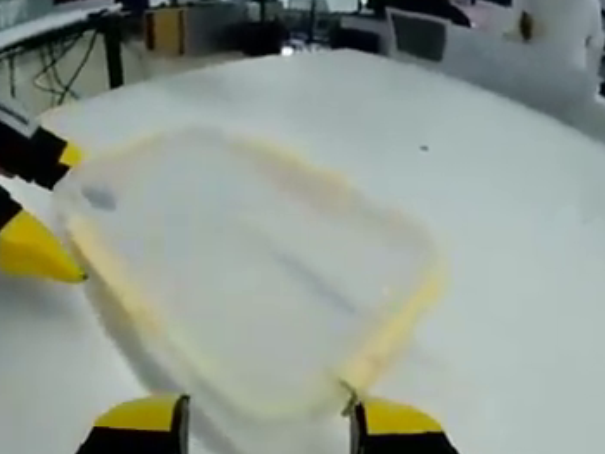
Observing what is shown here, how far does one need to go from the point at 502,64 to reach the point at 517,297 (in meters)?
0.869

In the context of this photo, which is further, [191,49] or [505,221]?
[191,49]

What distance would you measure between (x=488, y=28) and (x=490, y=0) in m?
0.258

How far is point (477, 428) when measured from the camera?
0.475 feet

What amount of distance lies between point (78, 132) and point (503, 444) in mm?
510

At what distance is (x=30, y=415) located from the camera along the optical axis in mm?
121

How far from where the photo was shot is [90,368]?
5.91 inches

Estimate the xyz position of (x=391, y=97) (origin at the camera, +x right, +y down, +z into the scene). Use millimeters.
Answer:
(154, -218, 580)

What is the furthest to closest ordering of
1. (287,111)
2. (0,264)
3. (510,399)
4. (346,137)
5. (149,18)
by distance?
1. (149,18)
2. (287,111)
3. (346,137)
4. (510,399)
5. (0,264)

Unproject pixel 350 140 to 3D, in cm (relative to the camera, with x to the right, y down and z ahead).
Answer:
(5.4, -9.6, 40.0)

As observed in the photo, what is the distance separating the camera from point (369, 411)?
98 millimetres

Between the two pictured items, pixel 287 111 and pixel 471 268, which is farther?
pixel 287 111

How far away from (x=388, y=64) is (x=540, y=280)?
2.545 ft

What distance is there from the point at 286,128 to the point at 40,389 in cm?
35.8

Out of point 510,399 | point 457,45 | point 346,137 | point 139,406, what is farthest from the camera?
point 457,45

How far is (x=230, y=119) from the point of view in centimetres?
42.5

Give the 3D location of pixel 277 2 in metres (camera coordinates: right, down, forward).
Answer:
(-0.261, -3.058, 4.305)

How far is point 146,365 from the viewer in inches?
6.23

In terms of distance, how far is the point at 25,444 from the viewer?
0.108 metres

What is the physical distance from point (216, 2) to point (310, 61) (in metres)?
4.542

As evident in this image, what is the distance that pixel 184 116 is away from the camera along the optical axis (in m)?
0.431

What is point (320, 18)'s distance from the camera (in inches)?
168.94

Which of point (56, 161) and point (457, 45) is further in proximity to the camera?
point (457, 45)
